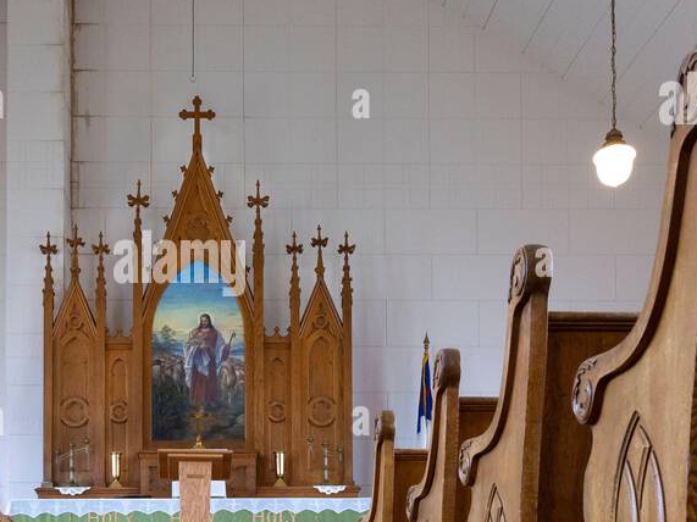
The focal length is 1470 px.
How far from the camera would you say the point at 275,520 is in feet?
37.5

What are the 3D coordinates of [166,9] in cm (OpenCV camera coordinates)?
(-175, -242, 1413)

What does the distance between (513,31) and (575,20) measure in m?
1.14

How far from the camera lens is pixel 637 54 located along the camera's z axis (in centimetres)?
1260

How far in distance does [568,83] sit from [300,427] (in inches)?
163

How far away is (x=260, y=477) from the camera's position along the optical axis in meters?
12.7

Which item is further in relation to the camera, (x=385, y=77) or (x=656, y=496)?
(x=385, y=77)

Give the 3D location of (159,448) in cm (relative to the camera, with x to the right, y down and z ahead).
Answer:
(-164, 163, 1268)

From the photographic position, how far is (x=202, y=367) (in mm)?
12957

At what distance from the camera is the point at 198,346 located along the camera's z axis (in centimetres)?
1298

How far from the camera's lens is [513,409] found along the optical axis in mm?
3664

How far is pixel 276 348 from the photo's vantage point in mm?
13086

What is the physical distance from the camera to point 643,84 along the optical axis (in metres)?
13.1

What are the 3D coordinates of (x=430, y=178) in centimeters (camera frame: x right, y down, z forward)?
(75, -77, 1402)

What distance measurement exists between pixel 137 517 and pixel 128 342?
2095 millimetres

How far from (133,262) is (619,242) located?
14.8ft

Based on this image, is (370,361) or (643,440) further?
(370,361)

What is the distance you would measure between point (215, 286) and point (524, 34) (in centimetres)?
365

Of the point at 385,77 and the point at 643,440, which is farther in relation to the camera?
the point at 385,77

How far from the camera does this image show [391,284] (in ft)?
45.3

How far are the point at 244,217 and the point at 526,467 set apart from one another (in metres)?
10.3
